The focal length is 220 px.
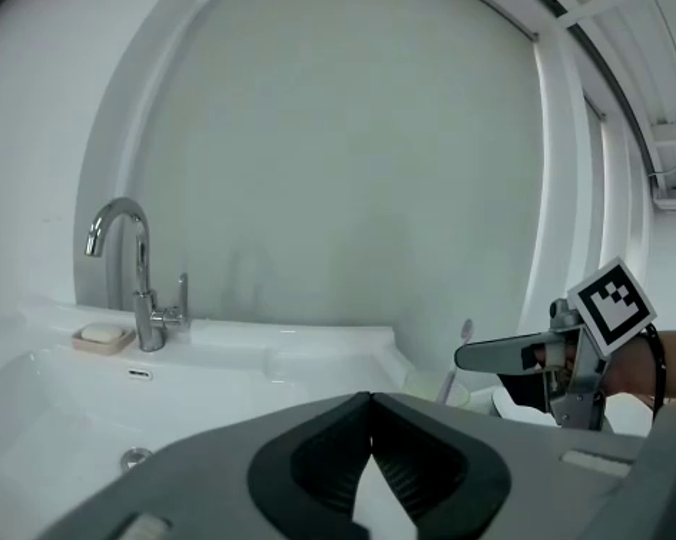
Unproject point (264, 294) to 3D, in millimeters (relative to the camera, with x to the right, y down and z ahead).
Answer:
(-196, 62, 564)

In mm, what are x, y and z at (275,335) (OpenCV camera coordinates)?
(-133, 136, 437)

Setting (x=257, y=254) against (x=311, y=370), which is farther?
(x=257, y=254)

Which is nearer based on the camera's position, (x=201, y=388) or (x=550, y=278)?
(x=201, y=388)

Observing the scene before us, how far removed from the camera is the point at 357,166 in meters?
0.584

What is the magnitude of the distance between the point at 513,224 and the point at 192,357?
1109mm

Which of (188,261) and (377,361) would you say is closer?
(377,361)

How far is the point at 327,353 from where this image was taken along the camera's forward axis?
1.459 ft

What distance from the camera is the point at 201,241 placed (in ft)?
1.719

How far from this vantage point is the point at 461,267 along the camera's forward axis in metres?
0.679

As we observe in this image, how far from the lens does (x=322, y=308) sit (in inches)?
23.53

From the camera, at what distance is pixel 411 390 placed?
0.660 feet

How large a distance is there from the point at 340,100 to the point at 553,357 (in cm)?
73.8

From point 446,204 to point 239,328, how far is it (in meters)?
0.688

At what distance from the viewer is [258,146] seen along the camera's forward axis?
0.532m

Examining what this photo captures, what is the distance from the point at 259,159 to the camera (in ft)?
1.757

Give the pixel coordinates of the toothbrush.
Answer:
[448,386]

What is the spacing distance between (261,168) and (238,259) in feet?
0.796
